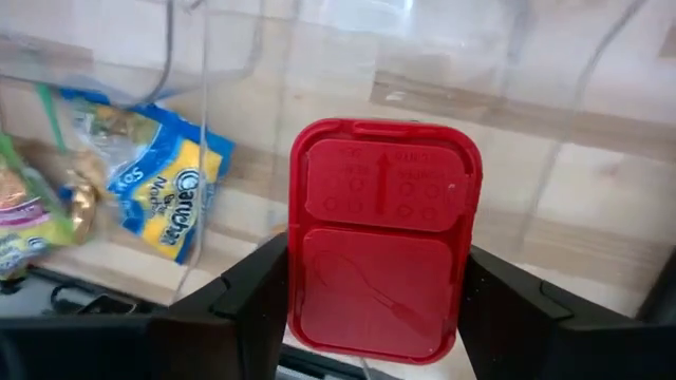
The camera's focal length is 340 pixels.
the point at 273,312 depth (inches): 3
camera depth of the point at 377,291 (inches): 4
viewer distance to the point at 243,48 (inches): 10
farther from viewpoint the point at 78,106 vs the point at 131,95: point at 131,95
